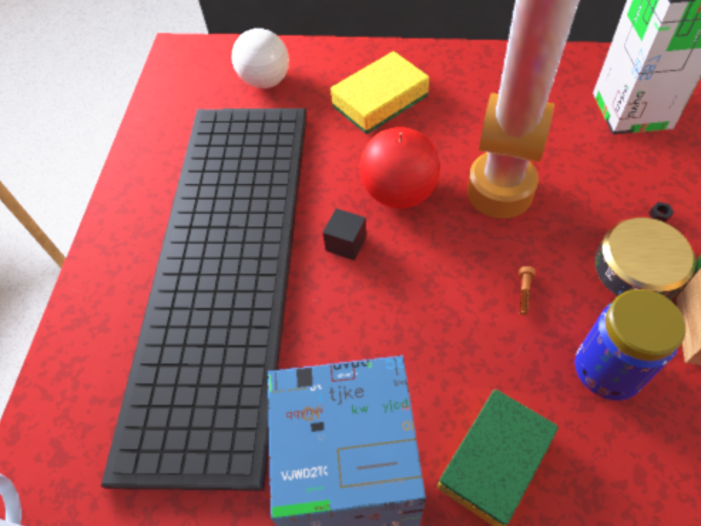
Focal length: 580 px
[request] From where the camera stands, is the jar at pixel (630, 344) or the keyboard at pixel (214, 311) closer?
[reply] the jar
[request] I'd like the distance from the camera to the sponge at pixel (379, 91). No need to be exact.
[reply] 27 inches
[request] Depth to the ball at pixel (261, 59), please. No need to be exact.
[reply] 27 inches
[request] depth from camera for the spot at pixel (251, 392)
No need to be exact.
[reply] 20 inches
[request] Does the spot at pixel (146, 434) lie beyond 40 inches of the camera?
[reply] no
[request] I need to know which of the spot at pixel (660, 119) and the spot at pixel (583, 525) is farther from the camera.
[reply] the spot at pixel (660, 119)
